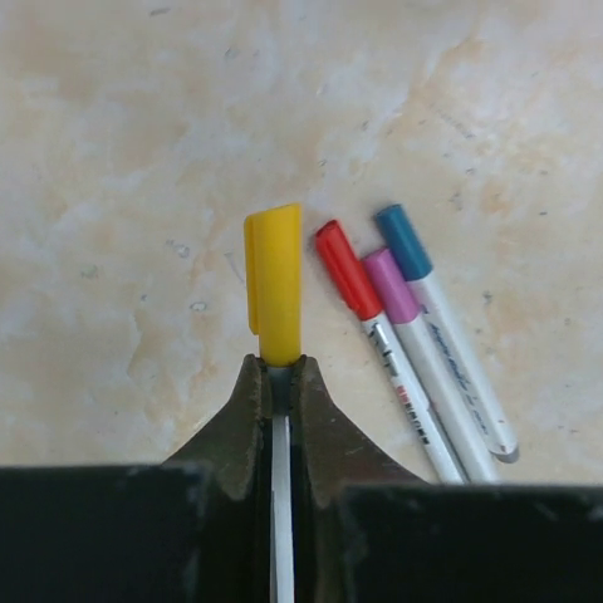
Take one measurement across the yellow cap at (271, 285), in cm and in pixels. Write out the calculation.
True size ≈ 1.4 cm
Endpoints: (246, 285), (299, 285)
Size in pixels = 299 − 246 = 53 px
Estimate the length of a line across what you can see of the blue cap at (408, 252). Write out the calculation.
True size ≈ 3.1 cm
Endpoints: (386, 209), (422, 278)
Size in pixels = √((422 − 386)² + (278 − 209)²) = 78 px
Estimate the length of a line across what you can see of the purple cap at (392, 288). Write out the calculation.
True size ≈ 3.1 cm
Endpoints: (374, 252), (409, 321)
Size in pixels = √((409 − 374)² + (321 − 252)²) = 77 px
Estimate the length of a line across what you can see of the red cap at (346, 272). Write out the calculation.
True size ≈ 4.1 cm
Endpoints: (321, 227), (372, 317)
Size in pixels = √((372 − 321)² + (317 − 227)²) = 103 px
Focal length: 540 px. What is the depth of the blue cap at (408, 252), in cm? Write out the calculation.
Depth = focal length × true size ÷ size in pixels = 540 × 3.1 ÷ 78 = 21.5 cm
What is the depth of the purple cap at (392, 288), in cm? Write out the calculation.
Depth = focal length × true size ÷ size in pixels = 540 × 3.1 ÷ 77 = 21.7 cm
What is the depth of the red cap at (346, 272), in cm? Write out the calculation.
Depth = focal length × true size ÷ size in pixels = 540 × 4.1 ÷ 103 = 21.5 cm
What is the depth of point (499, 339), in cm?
23.4
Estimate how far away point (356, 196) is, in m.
0.22
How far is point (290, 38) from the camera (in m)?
0.21
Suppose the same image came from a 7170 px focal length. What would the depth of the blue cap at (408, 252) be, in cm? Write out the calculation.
Depth = focal length × true size ÷ size in pixels = 7170 × 3.1 ÷ 78 = 285.0 cm
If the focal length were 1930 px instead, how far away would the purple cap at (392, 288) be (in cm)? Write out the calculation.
Depth = focal length × true size ÷ size in pixels = 1930 × 3.1 ÷ 77 = 77.7 cm
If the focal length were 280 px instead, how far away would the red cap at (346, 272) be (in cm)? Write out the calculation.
Depth = focal length × true size ÷ size in pixels = 280 × 4.1 ÷ 103 = 11.1 cm
